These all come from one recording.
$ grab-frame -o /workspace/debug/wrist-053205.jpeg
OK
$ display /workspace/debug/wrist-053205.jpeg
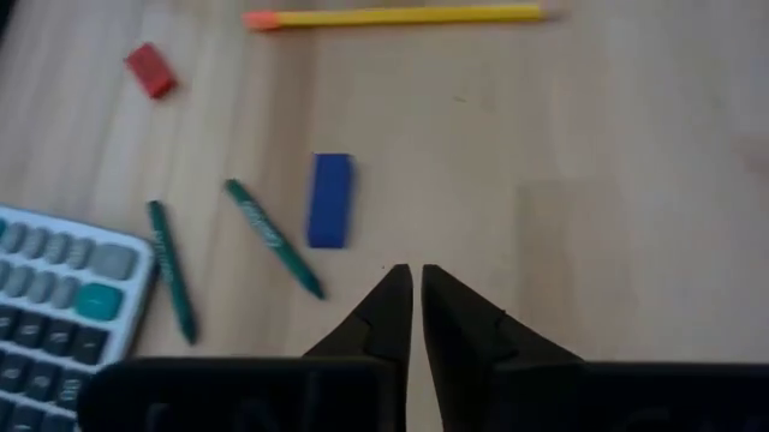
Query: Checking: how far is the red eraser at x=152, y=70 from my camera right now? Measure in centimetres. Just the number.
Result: 25.4
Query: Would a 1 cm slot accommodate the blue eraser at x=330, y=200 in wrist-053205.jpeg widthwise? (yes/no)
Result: No.
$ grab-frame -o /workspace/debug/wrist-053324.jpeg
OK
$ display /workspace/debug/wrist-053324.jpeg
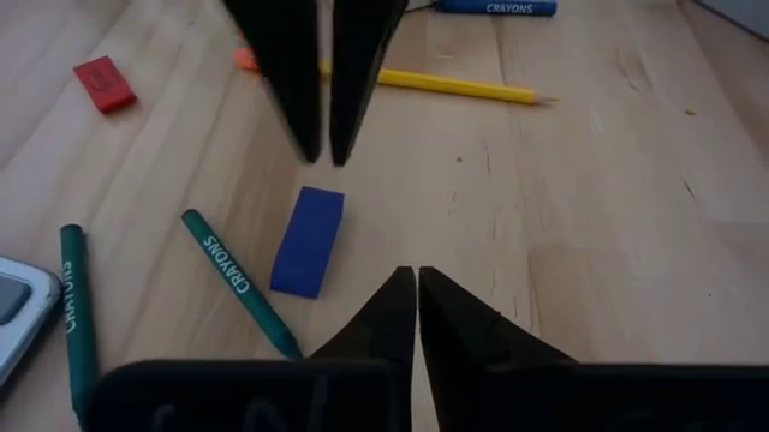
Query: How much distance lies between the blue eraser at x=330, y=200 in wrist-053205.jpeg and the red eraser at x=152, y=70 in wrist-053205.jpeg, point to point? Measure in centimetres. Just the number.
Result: 16.4
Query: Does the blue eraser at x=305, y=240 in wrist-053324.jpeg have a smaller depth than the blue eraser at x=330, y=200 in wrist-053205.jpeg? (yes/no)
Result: Yes.
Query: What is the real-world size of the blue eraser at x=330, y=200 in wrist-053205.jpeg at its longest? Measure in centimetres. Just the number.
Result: 5.0
